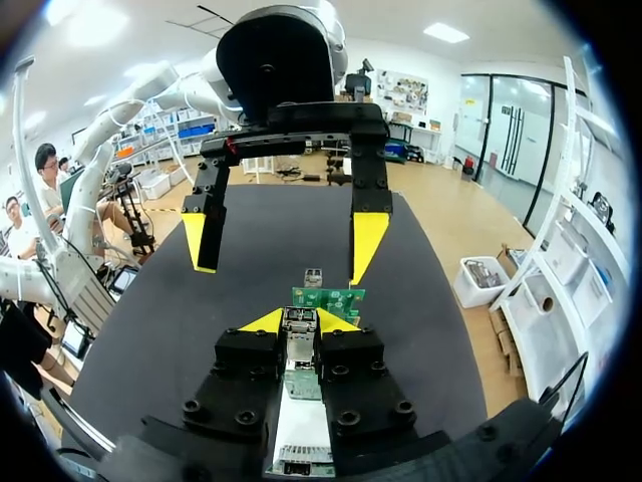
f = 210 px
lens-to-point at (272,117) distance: 12.4 cm
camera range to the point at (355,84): 188.0 cm
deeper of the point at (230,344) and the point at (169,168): the point at (169,168)
